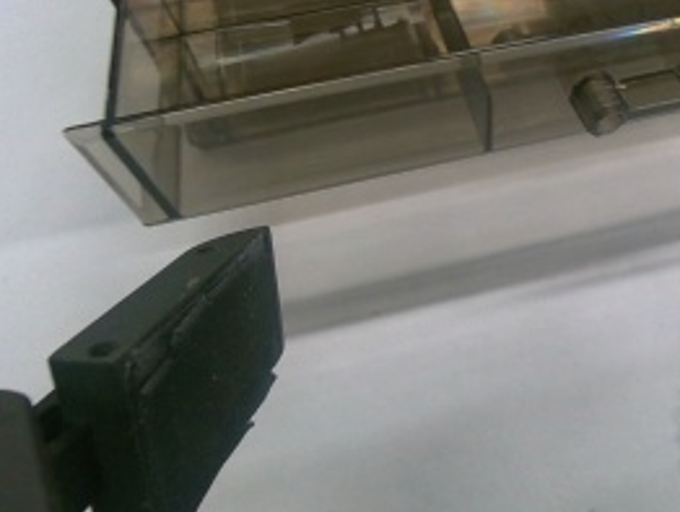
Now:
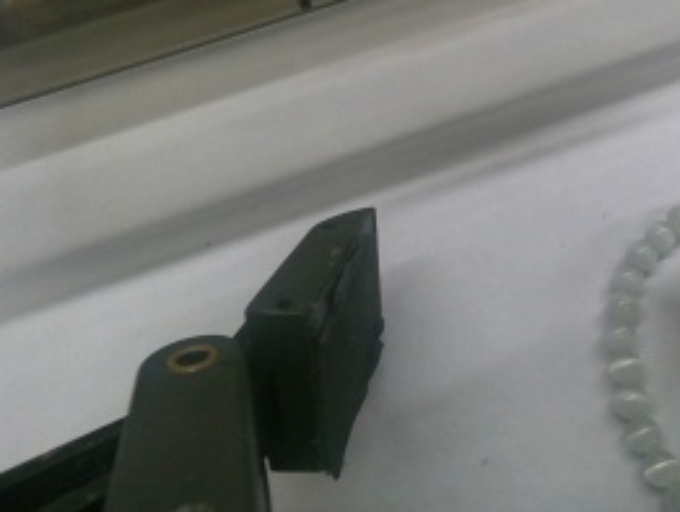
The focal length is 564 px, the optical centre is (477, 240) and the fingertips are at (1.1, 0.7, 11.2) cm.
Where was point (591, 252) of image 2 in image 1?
[679, 352]
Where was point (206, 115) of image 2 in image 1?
[376, 213]
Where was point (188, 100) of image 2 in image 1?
[363, 199]
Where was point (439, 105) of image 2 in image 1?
[560, 223]
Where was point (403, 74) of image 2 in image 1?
[533, 196]
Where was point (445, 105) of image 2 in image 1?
[564, 224]
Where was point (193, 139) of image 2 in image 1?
[366, 230]
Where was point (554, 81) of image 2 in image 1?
[652, 214]
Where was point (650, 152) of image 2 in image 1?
out of view
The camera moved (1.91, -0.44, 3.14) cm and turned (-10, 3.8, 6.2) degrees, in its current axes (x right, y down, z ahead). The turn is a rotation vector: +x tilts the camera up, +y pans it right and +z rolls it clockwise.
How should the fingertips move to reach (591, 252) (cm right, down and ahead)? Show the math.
Match in image 1: (679, 352)
Lens distortion: small
Without the rotation = (679, 352) rotated by (10, -3.8, -6.2) degrees = (640, 231)
Parallax in x = 640 - 591 = 49 px
Pixels from centre = 640 - 477 = 163 px
Depth = (focal length * move right - pixels from centre * move ahead) / parallax = (564 * 1.91 - 163 * 3.14) / 49 = (1077.24 - 511.82) / 49 = 565.42 / 49 = 11.5 cm
Right of the camera = (x - centre x) * depth / focal length = (591 - 477) * 11.5 / 564 = 2.3 cm
Down from the camera = (y - centre y) * depth / focal length = (252 - 240) * 11.5 / 564 = 0.2 cm
Offset = (right, down, depth) - fingertips = (2.3, 0.2, 11.5) - (1.1, 0.7, 11.2) = (1.2, -0.5, 0.3) cm
Between the fingers? yes
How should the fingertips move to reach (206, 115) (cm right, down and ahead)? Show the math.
Match in image 1: (376, 213)
Lens distortion: small
Without the rotation = (376, 213) rotated by (10, -3.8, -6.2) degrees = (326, 125)
Parallax in x = 326 - 206 = 120 px
Pixels from centre = 326 - 477 = -151 px
Depth = (focal length * move right - pixels from centre * move ahead) / parallax = (564 * 1.91 - (-151) * 3.14) / 120 = (1077.24 - (-474.14)) / 120 = 1551.38 / 120 = 12.9 cm
Right of the camera = (x - centre x) * depth / focal length = (206 - 477) * 12.9 / 564 = -6.2 cm
Down from the camera = (y - centre y) * depth / focal length = (115 - 240) * 12.9 / 564 = -2.9 cm
Offset = (right, down, depth) - fingertips = (-6.2, -2.9, 12.9) - (1.1, 0.7, 11.2) = (-7.3, -3.6, 1.7) cm
Between the fingers? no
